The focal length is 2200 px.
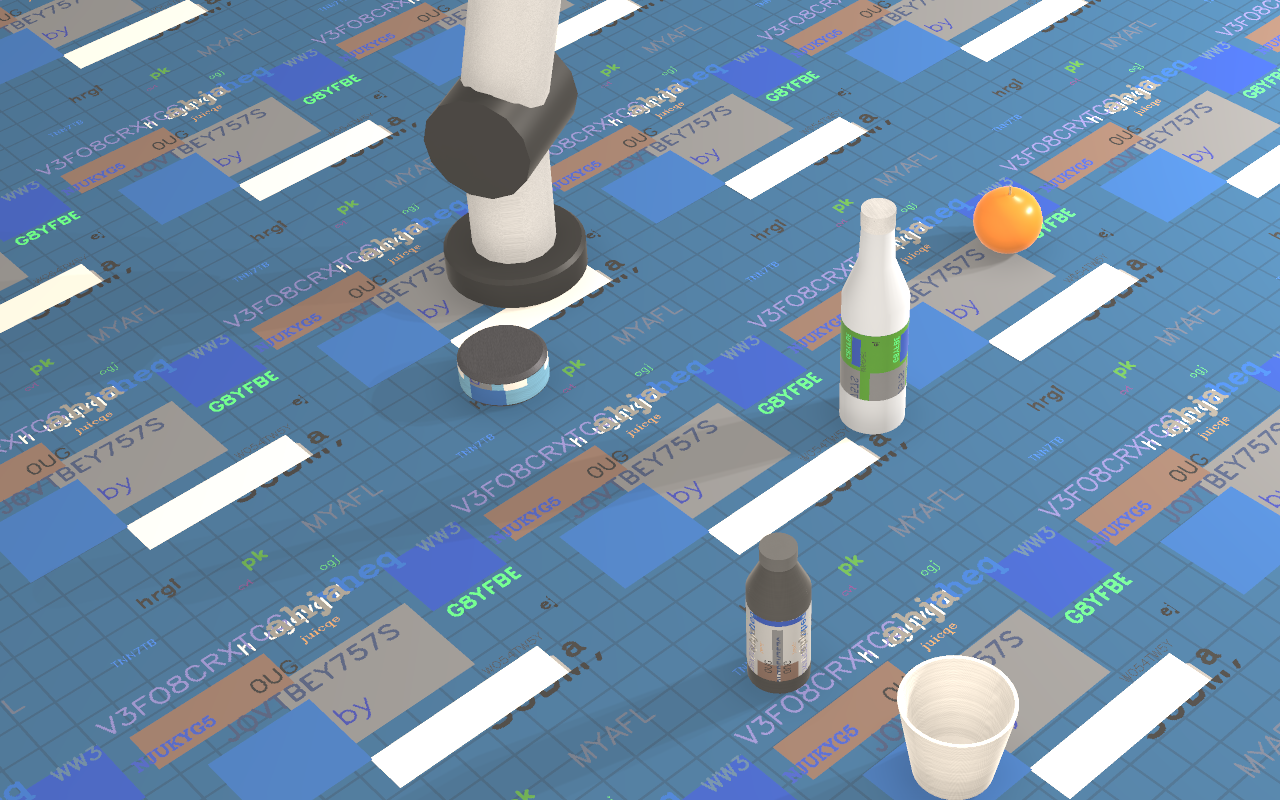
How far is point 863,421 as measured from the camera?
6.494 feet

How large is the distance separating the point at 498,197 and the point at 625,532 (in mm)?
366

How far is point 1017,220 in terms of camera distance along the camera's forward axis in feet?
7.002

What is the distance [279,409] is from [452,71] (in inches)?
22.92

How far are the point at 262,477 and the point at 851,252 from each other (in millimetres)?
629

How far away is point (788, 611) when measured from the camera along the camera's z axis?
1699 millimetres

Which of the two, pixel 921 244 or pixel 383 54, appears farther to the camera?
pixel 383 54

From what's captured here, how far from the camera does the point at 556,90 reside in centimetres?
206.7

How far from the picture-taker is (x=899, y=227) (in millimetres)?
2218

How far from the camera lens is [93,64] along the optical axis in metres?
2.520

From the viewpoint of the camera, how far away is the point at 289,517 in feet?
6.366

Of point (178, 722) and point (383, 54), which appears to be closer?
point (178, 722)

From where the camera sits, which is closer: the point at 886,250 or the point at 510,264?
the point at 886,250

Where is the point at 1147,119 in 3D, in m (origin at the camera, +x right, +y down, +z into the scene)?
(0.541, -0.299, 2.341)

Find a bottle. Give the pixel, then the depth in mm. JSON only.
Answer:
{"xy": [778, 617], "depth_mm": 1702}

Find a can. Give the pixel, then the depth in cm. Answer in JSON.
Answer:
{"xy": [503, 365], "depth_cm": 202.9}

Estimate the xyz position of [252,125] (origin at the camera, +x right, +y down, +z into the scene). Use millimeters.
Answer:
(-425, -301, 2410)

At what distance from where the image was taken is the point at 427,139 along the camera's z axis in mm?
2054

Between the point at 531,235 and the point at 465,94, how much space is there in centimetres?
17.5
